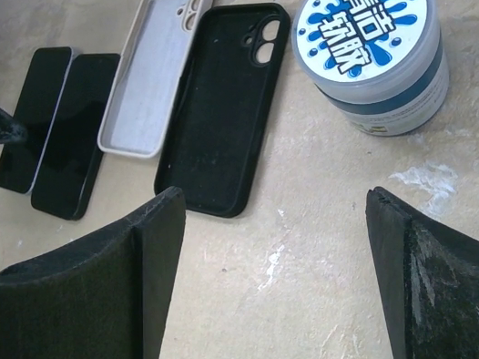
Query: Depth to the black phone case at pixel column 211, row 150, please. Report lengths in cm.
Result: 27.4 cm
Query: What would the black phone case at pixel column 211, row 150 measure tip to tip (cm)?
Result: 15.3 cm
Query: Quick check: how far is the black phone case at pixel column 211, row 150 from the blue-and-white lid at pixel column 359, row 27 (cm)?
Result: 14.2 cm
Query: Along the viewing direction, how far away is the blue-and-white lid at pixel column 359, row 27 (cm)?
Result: 17.0 cm
